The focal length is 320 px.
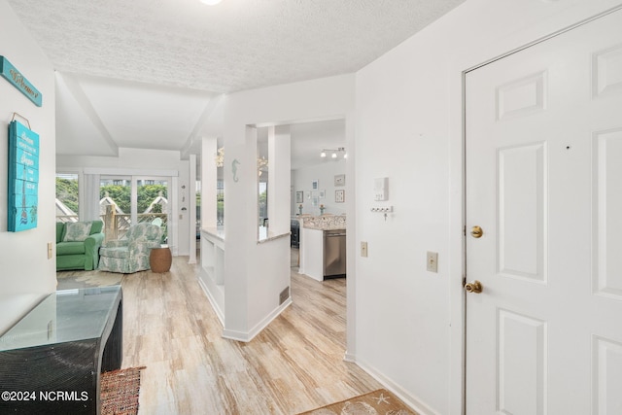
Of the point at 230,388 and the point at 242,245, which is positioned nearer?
the point at 230,388

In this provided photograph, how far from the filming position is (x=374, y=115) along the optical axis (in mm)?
2383

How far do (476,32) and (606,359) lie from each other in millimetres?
1503

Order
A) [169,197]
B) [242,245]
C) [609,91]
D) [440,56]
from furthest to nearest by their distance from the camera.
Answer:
1. [169,197]
2. [242,245]
3. [440,56]
4. [609,91]

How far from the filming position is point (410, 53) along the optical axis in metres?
2.05

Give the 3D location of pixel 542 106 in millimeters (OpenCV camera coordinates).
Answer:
(967, -422, 1347)

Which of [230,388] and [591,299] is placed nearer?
[591,299]

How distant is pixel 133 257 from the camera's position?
584 cm

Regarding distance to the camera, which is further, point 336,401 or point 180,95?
point 180,95

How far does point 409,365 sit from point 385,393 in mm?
292

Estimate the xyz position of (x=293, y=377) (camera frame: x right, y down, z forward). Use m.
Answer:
(-0.13, 1.25, 2.38)

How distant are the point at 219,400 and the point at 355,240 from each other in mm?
1465

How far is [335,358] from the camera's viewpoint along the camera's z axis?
267 centimetres

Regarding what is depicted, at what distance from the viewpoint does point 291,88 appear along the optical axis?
2.86 meters

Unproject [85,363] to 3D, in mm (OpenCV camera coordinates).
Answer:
(-954, 661, 1363)

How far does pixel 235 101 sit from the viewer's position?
3.10m

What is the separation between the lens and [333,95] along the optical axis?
8.83 ft

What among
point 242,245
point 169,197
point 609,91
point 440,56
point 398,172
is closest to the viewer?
point 609,91

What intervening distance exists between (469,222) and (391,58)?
49.4 inches

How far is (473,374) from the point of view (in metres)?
1.64

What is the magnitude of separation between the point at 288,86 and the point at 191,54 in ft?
2.85

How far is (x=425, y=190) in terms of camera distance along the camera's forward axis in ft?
6.36

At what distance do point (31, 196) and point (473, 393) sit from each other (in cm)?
266
